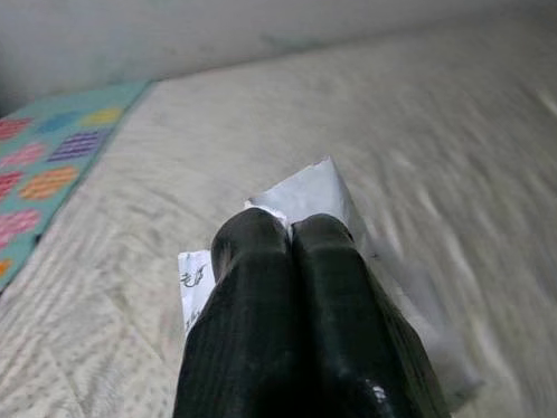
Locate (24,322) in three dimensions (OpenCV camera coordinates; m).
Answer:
(-0.355, 0.159, 0.616)

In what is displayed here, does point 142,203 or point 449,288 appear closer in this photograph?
point 449,288

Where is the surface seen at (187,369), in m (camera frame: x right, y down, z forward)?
(-0.013, 0.023, 0.064)

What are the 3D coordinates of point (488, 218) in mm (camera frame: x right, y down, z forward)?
(272, 13, 616)

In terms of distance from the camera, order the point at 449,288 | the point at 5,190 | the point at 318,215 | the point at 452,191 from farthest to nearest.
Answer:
the point at 5,190
the point at 452,191
the point at 449,288
the point at 318,215

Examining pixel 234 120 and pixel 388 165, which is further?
pixel 234 120

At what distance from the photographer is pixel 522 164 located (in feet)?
2.298

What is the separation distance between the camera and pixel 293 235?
0.098 meters

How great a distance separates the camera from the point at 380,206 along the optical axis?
0.677 m

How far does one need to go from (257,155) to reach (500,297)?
0.492 m

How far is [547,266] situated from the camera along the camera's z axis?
0.535 metres

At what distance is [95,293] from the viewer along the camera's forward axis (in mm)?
635

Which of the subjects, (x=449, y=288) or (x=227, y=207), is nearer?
(x=449, y=288)

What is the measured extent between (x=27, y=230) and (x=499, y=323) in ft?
2.520

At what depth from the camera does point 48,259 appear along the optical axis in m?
0.727

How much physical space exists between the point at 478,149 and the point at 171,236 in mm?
507

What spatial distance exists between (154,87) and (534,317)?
1.142 m

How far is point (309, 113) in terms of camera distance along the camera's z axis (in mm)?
971

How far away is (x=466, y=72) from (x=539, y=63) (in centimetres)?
13.4

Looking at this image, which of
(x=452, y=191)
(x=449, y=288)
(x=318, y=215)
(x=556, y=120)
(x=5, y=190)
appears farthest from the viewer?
(x=5, y=190)

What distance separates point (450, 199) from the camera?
0.663 metres

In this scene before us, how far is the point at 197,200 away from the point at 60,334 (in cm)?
30.5

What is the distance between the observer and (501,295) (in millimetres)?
513
